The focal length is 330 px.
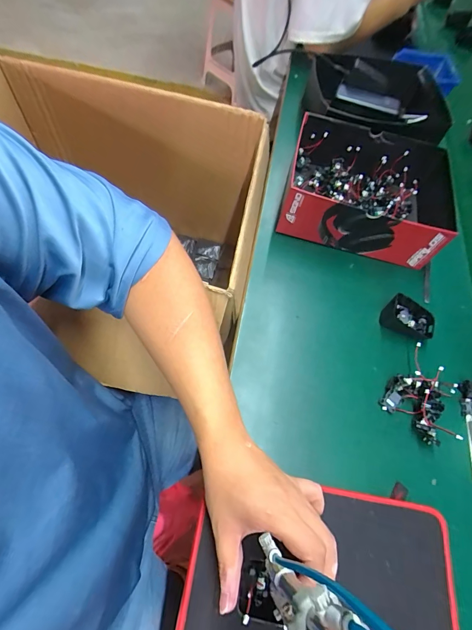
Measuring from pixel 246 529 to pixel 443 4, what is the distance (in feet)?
4.095

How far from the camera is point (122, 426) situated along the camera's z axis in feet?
1.438

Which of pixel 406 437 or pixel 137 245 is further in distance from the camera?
pixel 406 437

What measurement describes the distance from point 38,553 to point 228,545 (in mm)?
153

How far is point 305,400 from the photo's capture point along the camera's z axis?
41.8 cm

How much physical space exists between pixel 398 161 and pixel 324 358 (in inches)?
14.21

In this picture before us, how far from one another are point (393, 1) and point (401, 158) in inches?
17.11

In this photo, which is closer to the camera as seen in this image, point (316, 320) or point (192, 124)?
point (316, 320)

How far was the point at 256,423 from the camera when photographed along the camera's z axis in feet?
1.308

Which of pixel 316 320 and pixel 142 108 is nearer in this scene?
pixel 316 320

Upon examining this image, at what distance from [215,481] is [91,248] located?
0.794ft

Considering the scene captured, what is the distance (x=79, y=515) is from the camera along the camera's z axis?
303 millimetres

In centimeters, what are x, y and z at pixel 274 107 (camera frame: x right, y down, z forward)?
(9.3, -50.7, 81.3)

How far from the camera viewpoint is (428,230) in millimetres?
448

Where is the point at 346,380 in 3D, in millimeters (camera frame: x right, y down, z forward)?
(144, 85, 434)

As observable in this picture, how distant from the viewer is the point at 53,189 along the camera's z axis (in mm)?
257

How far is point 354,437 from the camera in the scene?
0.400 metres

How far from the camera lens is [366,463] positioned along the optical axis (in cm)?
38.8

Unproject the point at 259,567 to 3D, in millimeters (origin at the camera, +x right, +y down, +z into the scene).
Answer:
(22, 234, 308)

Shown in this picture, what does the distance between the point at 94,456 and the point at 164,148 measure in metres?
0.563

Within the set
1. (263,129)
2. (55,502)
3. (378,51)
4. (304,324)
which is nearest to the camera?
(55,502)

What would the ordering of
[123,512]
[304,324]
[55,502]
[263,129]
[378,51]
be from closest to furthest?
[55,502], [123,512], [304,324], [263,129], [378,51]

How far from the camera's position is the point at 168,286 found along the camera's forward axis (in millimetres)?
333
